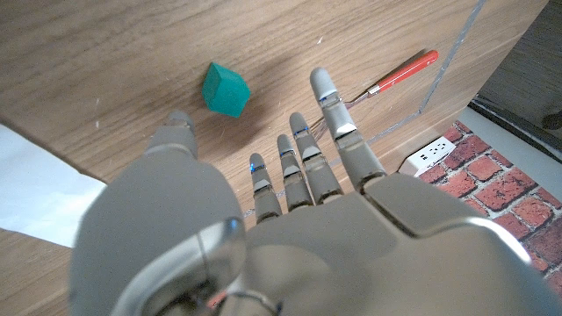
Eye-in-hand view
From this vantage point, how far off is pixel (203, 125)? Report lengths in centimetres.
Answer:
18.7 centimetres, roughly.
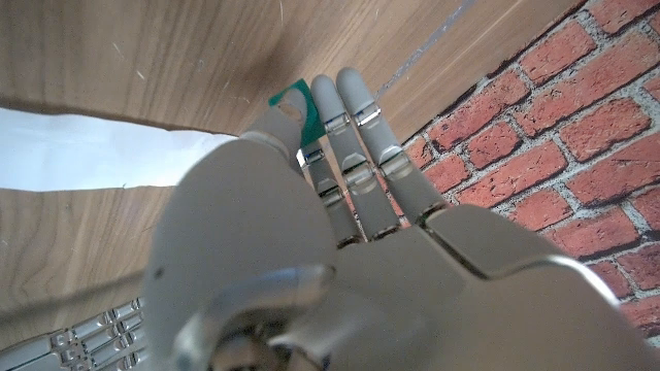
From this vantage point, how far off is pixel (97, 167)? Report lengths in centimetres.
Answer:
18.1 centimetres, roughly.
